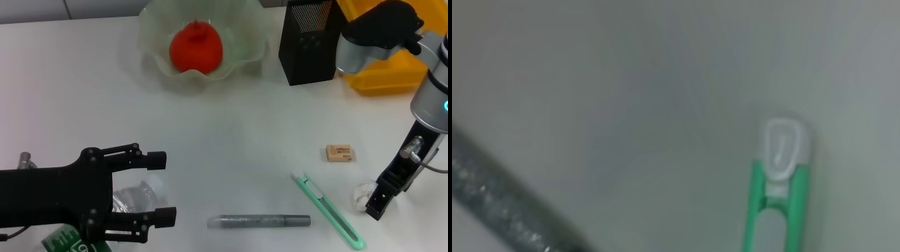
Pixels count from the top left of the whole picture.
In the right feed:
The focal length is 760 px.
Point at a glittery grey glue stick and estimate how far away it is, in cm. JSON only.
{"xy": [497, 212], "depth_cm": 21.9}
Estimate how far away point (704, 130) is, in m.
0.217
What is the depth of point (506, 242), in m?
0.219
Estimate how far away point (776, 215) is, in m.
0.206
